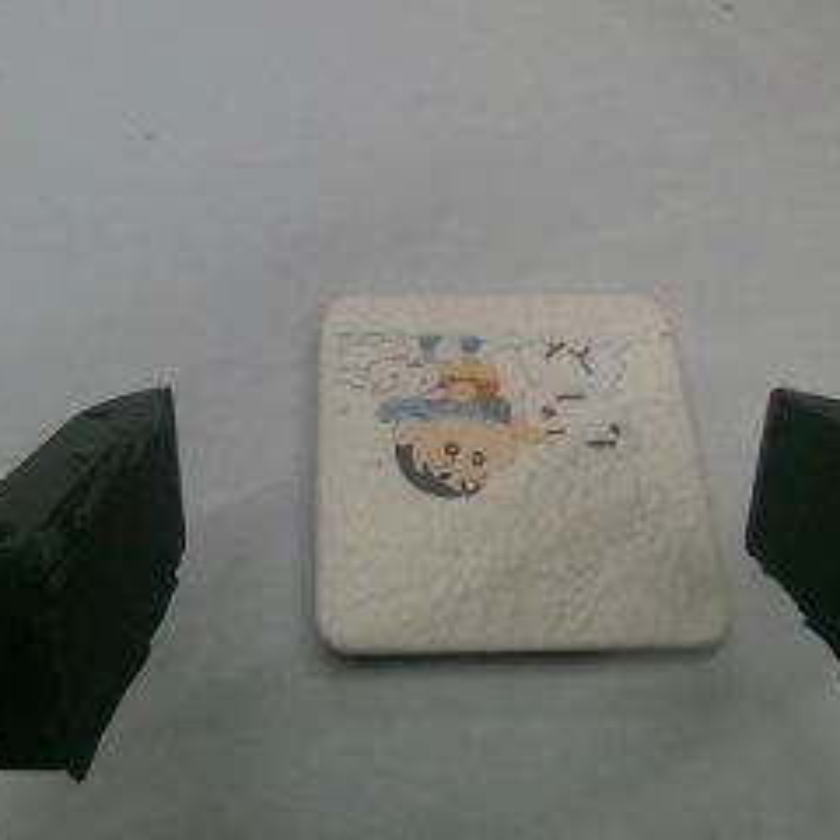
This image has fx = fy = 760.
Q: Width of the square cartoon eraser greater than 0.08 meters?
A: No.
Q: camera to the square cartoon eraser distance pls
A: 0.111 meters.
